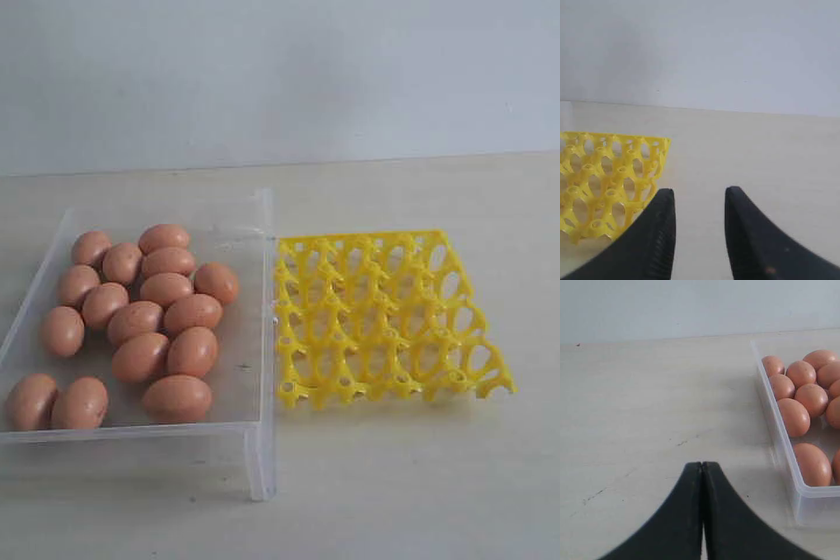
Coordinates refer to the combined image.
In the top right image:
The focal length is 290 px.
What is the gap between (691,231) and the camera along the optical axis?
14.54 inches

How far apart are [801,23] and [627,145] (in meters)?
0.44

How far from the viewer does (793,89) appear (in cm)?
68.2

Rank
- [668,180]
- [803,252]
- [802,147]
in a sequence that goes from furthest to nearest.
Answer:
[802,147]
[668,180]
[803,252]

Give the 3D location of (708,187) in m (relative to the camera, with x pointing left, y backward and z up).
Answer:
(-0.013, -0.447, -0.073)

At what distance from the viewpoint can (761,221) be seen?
0.09m

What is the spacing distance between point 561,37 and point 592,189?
41.7 centimetres

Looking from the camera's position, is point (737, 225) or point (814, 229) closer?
point (737, 225)

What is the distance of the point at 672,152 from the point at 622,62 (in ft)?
0.93

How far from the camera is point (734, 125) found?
63.9cm

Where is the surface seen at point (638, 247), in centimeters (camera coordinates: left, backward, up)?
(1.6, -7.6, -2.8)

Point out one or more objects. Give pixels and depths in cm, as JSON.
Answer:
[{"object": "yellow tray", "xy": [597, 175], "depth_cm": 39.6}]

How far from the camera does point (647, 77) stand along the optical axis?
0.68 meters

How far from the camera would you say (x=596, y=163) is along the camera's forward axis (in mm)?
420

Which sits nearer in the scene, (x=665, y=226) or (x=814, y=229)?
(x=665, y=226)

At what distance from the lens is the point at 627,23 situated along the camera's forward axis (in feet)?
2.05

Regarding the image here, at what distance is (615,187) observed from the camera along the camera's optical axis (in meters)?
0.38

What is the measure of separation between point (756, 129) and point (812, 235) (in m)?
0.29
